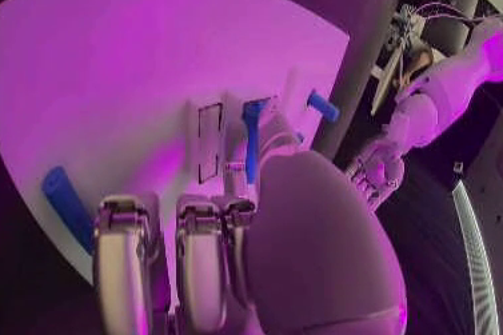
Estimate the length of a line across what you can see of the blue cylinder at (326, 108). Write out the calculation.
Physical size ~ 4.3 cm
Endpoints: (310, 96), (338, 118)
Apparent size = sqrt((338 - 310)**2 + (118 - 96)**2) = 36 px
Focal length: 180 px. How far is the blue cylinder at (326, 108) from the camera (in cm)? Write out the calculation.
Depth = focal length * physical size / apparent size = 180 * 4.3 / 36 = 21.5 cm
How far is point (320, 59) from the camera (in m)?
0.217
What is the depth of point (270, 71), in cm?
15.7
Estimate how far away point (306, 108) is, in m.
0.256
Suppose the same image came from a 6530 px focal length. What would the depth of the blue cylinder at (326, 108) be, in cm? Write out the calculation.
Depth = focal length * physical size / apparent size = 6530 * 4.3 / 36 = 780.0 cm
